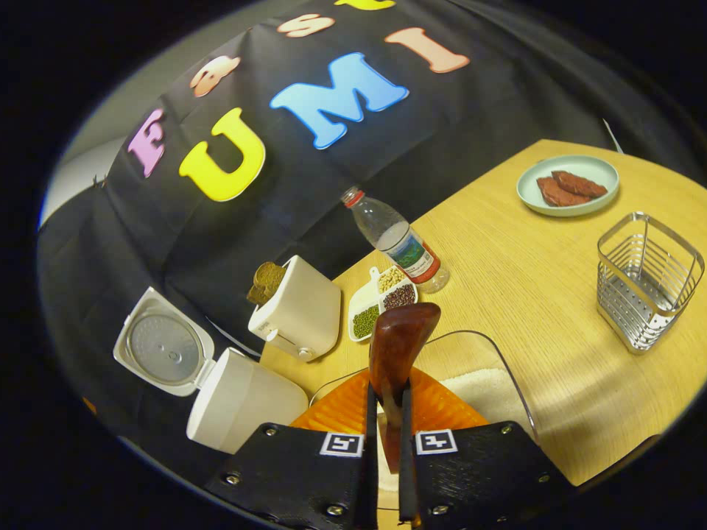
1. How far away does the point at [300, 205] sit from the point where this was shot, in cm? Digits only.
71.9
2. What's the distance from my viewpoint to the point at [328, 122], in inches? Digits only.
22.9
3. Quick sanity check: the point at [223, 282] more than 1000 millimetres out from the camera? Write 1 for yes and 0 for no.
0
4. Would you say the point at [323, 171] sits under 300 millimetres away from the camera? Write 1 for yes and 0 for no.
0
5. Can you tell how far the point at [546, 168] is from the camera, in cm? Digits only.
31.8
